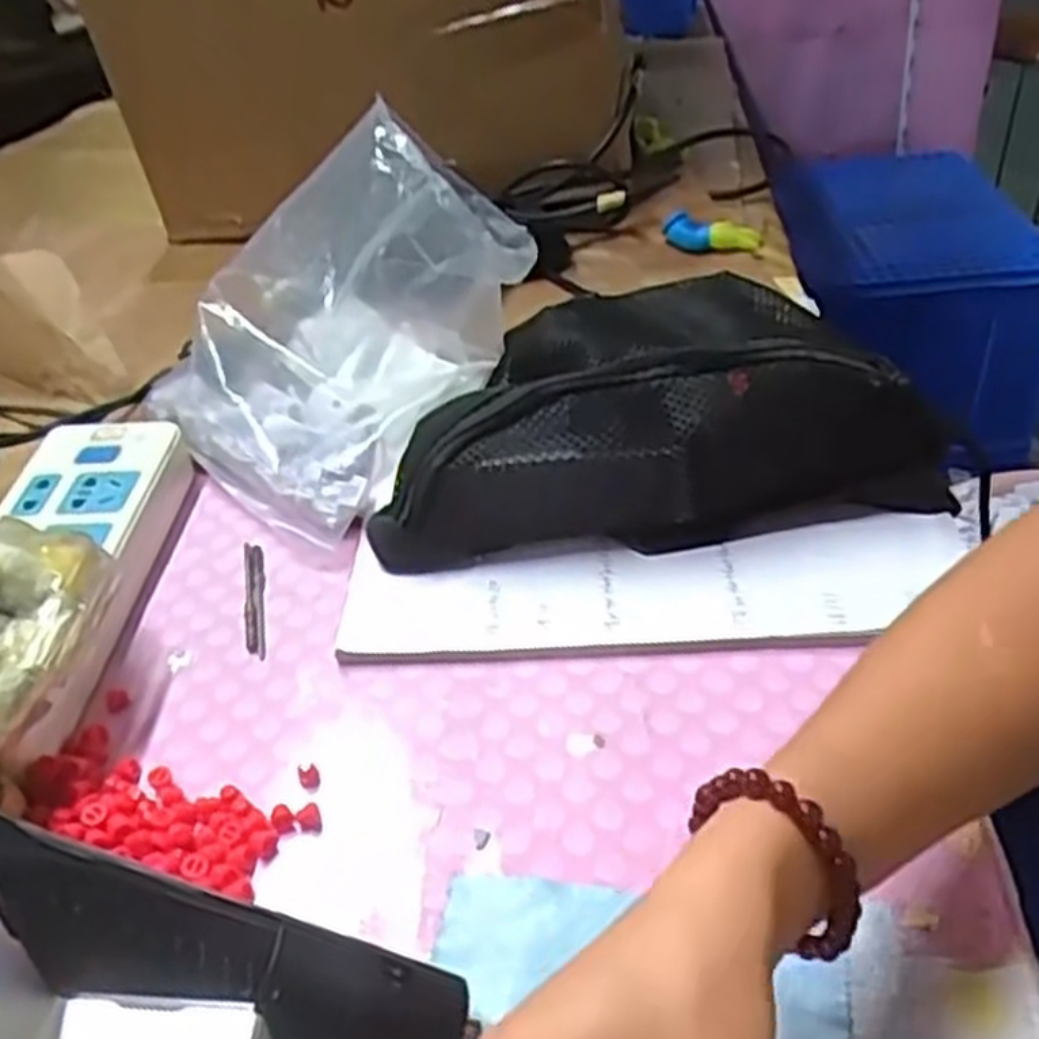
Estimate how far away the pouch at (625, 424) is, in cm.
54.3
